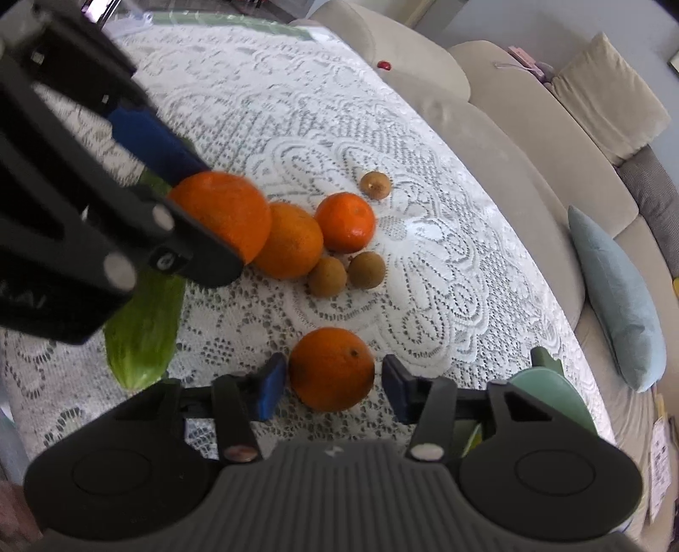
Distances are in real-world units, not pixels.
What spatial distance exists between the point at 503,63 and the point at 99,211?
140.6cm

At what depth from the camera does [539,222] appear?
0.536 meters

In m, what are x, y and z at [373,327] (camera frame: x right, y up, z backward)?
(0.026, -0.028, -0.213)

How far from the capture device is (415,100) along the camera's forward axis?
0.565 m

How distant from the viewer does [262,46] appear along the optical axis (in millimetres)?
374

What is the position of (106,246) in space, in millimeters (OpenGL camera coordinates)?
(-37, 6, -42)

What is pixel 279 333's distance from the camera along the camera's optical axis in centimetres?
17.8

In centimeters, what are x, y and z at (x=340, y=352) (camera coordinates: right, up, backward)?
(0.3, -2.9, -13.7)

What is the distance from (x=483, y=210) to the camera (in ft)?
1.346

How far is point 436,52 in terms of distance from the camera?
0.824 meters

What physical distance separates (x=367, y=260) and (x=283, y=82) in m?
0.276

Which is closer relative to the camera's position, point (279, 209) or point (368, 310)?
point (279, 209)

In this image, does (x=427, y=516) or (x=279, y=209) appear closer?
(x=427, y=516)

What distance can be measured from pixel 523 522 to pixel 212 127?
0.987ft

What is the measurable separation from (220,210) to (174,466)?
0.279 feet

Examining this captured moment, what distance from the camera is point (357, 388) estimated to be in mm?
136

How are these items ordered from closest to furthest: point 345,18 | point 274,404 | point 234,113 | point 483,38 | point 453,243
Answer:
point 274,404 < point 234,113 < point 453,243 < point 345,18 < point 483,38

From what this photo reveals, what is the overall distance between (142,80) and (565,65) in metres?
1.470

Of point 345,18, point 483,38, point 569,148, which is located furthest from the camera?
point 483,38

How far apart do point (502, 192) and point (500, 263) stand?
0.744 ft

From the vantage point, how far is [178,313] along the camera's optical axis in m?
0.132

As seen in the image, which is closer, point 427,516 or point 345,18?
point 427,516

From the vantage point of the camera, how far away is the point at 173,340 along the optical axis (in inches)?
4.98
